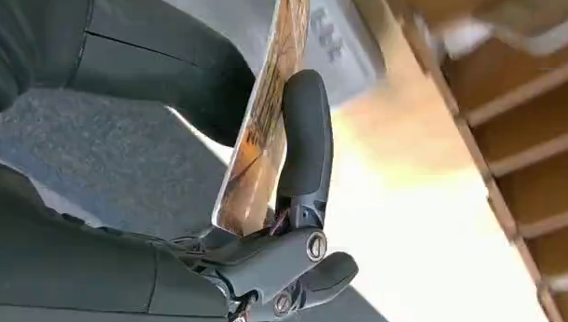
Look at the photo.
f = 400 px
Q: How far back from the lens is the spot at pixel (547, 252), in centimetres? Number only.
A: 16.0
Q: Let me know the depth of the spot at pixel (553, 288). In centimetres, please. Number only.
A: 16.8
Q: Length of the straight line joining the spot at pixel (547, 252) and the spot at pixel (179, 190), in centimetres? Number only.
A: 136.6
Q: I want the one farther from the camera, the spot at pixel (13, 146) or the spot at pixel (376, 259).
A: spot at pixel (13, 146)
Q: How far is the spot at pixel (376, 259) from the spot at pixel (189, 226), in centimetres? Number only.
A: 133.1
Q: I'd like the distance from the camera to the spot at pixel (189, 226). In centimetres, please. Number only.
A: 157.9
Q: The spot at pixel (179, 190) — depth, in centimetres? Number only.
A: 143.8
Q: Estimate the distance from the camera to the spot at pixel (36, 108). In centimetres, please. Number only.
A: 118.3
